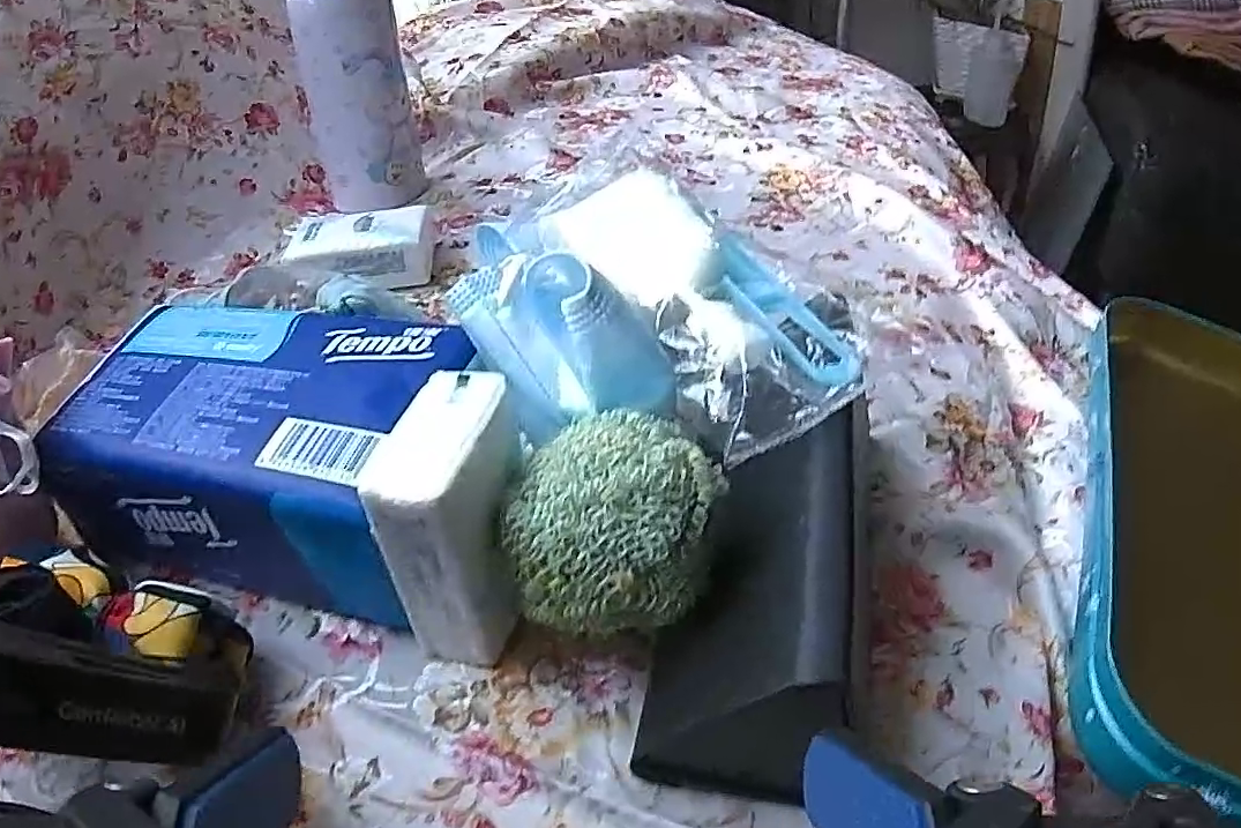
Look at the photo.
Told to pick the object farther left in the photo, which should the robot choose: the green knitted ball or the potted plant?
the green knitted ball

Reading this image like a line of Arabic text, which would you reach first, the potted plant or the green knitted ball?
the potted plant

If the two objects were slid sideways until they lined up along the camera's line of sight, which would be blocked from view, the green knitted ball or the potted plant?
the potted plant

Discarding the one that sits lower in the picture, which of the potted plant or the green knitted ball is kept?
the potted plant

